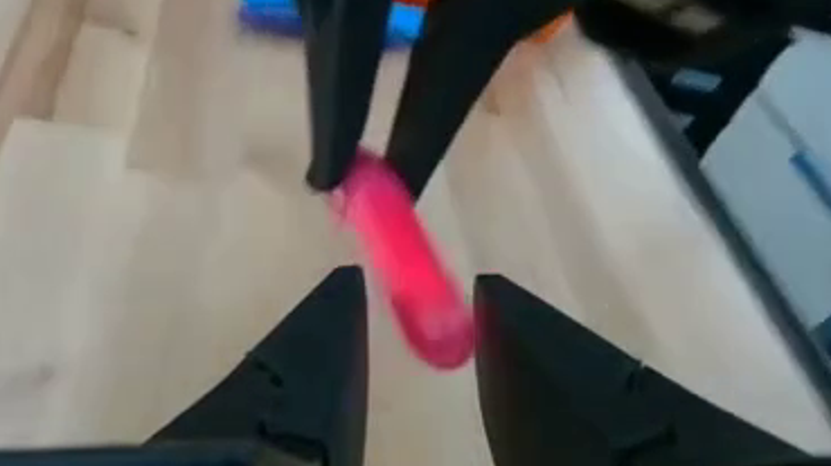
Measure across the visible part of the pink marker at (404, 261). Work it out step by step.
Actual span ≈ 1.0 cm
Edge pixels: (379, 275), (431, 247)
Span in the image = sqrt((431 - 379)^2 + (275 - 247)^2) = 59 px
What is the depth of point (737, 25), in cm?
20.0
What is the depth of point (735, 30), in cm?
20.2
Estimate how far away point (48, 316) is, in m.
0.21
